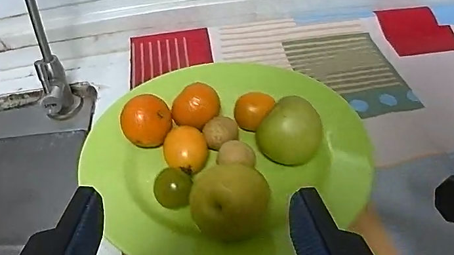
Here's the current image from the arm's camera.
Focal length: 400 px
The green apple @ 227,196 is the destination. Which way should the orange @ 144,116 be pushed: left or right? Right
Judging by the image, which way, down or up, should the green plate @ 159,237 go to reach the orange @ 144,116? Up
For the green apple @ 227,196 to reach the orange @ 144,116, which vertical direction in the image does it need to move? Up
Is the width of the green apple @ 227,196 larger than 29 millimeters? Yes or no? Yes
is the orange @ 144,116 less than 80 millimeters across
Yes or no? Yes
